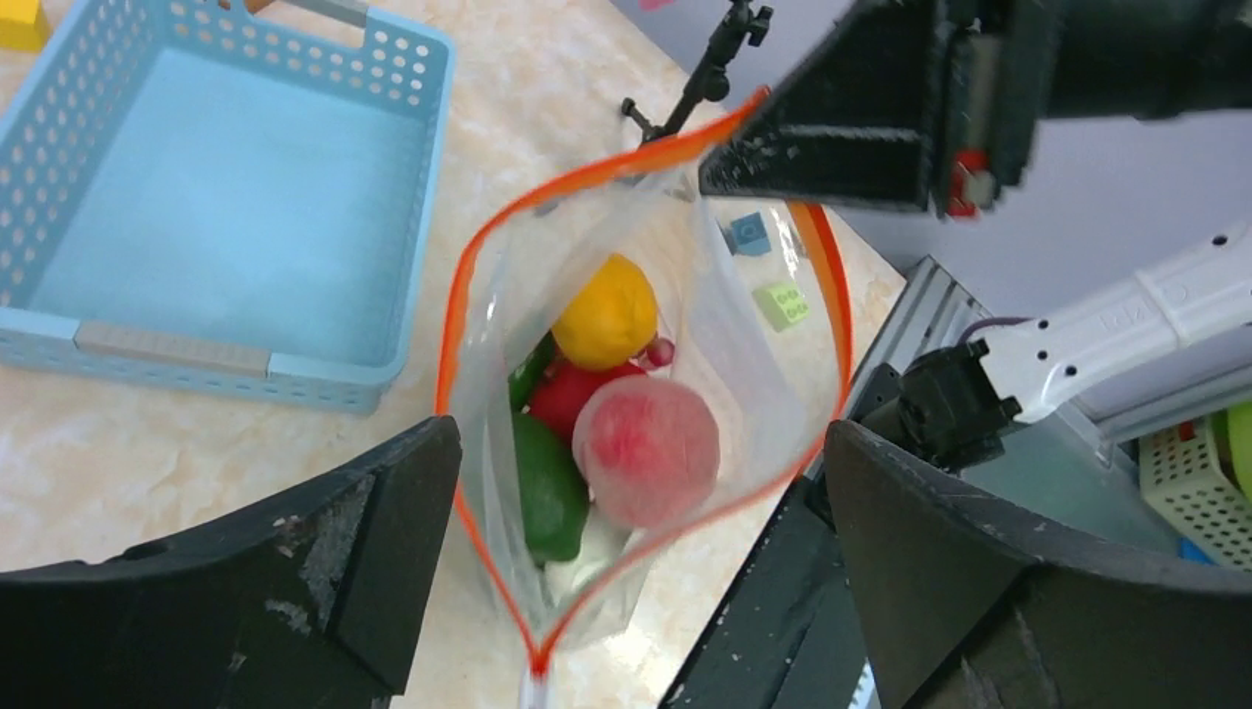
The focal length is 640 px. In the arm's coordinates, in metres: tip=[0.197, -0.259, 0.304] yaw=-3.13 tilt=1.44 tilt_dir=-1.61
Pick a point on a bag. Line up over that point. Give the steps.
Bag: pixel (641, 402)
Going straight down, the gripper lands at: (440, 626)
Error right in the image ≈ 0.048 m
Error up in the image ≈ 0.069 m
Image right, in the arm's axes = (cos(yaw), sin(yaw)) = (cos(-3.13), sin(-3.13)) = (-1.000, -0.012)
Image up, in the arm's axes = (-sin(yaw), cos(yaw)) = (0.012, -1.000)
Move = error right × image right + error up × image up = 0.048 × (-1.000, -0.012) + 0.069 × (0.012, -1.000) = (-0.047, -0.070) m
Target = tip + move = (0.197, -0.259) + (-0.047, -0.070) = (0.150, -0.329) m
Length of the move = √((-0.047)² + (-0.070)²) = 0.084 m
Lined up already (within 0.02 m)? 0.084 ≥ 0.02, so no
